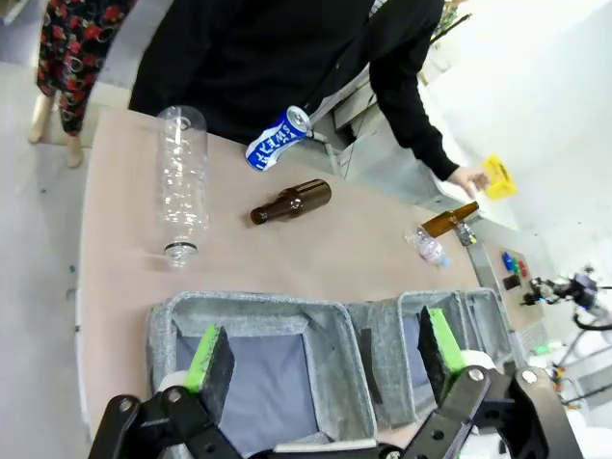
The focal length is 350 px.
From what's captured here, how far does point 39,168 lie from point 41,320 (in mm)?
591

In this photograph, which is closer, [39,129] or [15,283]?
[15,283]

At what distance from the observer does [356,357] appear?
0.484 metres

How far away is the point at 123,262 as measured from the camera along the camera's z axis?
1.283ft

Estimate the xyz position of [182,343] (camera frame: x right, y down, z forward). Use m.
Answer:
(-0.149, 0.138, 0.390)

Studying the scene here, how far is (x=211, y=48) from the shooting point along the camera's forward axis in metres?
0.509

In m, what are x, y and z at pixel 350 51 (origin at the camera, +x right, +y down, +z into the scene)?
(0.081, -0.326, 0.581)

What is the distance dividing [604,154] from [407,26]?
10.645ft

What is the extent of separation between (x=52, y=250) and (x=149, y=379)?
0.974 metres

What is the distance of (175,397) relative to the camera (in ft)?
0.303

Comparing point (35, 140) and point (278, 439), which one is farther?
point (35, 140)

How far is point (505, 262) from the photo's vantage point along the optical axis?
2.027 meters

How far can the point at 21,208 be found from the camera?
3.168 ft

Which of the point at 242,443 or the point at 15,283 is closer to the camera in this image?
the point at 242,443

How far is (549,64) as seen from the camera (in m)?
1.640

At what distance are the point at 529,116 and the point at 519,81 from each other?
0.443m

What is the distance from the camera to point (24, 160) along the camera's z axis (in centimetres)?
102.9

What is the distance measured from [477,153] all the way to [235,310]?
2.498 m

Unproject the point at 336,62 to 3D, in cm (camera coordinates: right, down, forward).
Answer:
(5.6, -30.4, 58.5)

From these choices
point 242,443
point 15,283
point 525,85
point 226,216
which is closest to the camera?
point 242,443

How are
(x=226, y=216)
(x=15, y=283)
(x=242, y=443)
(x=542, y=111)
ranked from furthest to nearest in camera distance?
(x=542, y=111)
(x=15, y=283)
(x=226, y=216)
(x=242, y=443)

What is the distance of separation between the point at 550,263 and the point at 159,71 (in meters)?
3.607

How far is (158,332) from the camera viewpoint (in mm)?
323
